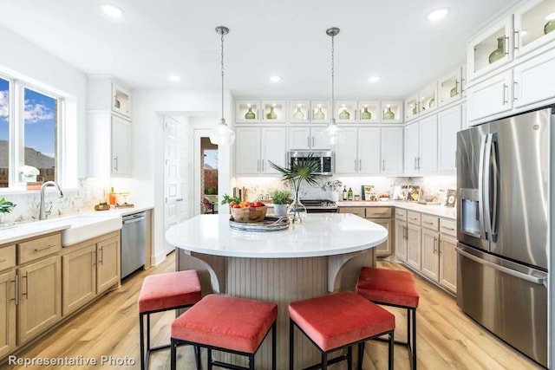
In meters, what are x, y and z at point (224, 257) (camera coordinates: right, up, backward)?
(-0.34, -0.47, -1.78)

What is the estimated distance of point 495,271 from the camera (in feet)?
7.35

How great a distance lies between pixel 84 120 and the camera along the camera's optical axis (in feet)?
12.1

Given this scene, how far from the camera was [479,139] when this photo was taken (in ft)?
7.79

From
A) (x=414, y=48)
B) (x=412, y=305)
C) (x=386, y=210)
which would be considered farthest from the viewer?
(x=386, y=210)

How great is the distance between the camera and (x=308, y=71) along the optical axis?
3572 mm

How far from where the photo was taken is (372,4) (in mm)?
2215

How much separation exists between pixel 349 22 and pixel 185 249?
2.32 metres

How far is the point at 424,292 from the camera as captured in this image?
3.22m

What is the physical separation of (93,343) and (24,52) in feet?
9.34

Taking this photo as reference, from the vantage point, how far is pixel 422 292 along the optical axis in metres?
3.23

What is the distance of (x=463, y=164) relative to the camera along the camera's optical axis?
2.60 meters

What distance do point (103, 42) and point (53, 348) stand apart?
277 centimetres

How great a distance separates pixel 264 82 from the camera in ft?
13.1

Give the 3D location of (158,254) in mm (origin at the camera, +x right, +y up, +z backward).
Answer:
(-1832, -1066, -4273)

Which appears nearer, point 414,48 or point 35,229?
point 35,229

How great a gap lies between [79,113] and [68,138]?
35cm

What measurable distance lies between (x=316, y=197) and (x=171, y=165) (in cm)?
257

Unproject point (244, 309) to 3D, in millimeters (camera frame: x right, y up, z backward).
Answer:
(-168, -645, -1436)

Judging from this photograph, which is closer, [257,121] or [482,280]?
[482,280]

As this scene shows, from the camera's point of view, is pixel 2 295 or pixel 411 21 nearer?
pixel 2 295

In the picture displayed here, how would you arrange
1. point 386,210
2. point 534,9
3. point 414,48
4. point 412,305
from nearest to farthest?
point 412,305 < point 534,9 < point 414,48 < point 386,210

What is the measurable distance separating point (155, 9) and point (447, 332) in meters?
3.64
